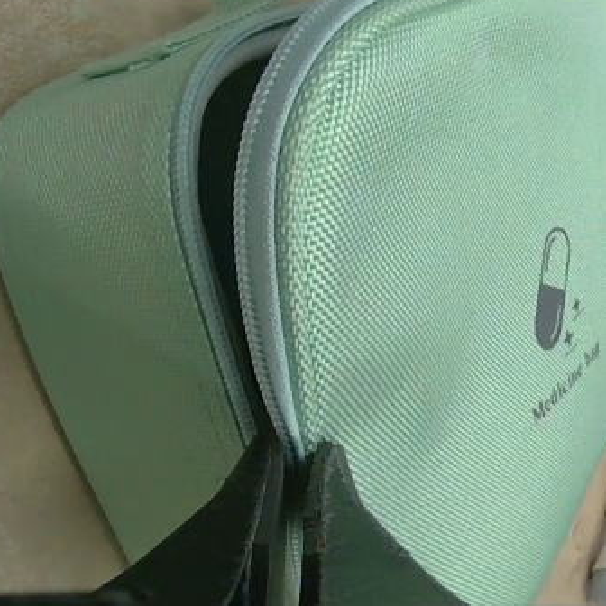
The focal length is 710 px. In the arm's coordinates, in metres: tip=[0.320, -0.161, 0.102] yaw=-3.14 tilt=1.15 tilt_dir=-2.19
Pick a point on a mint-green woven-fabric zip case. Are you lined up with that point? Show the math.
Mint-green woven-fabric zip case: at (336, 217)
Going straight down, the gripper lands at: (115, 429)
Offset right in the image: about -0.008 m (as if seen from straight overhead; perspective puts the point's pixel right of the landing spot)
Offset up in the image: about 0.048 m
Image right, in the arm's axes = (cos(yaw), sin(yaw)) = (cos(-3.14), sin(-3.14)) = (-1.000, -0.002)
Image up, in the arm's axes = (-sin(yaw), cos(yaw)) = (0.002, -1.000)
Move = offset right * image right + offset up * image up = -0.008 * (-1.000, -0.002) + 0.048 * (0.002, -1.000) = (0.008, -0.048) m
Target = tip + move = (0.320, -0.161) + (0.008, -0.048) = (0.328, -0.209) m
Length of the move = sqrt(0.008^2 + (-0.048)^2) = 0.049 m
Lined up (within 0.02 m)? 0.049 >= 0.02, so no
